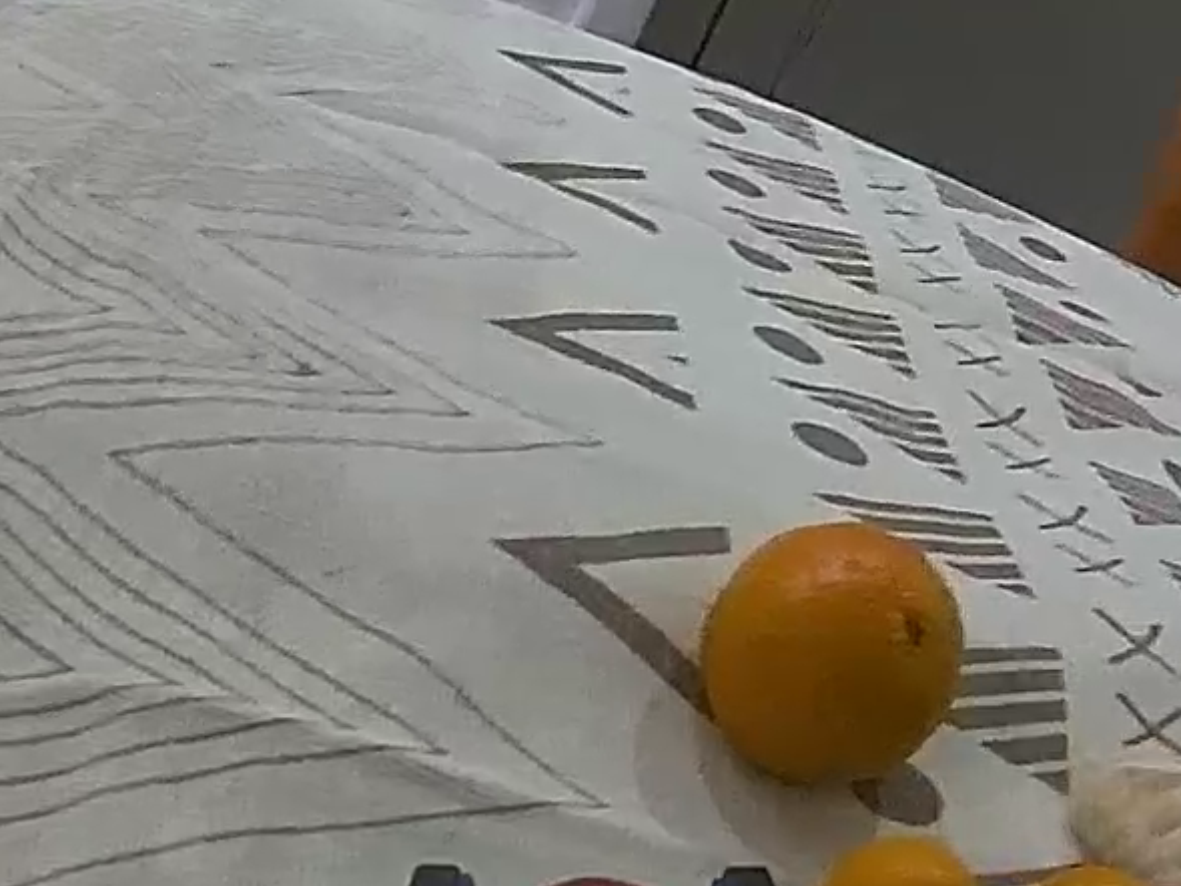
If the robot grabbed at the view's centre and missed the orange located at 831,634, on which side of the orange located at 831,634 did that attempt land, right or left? left
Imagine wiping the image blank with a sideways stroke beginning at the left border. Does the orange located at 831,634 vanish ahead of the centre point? no
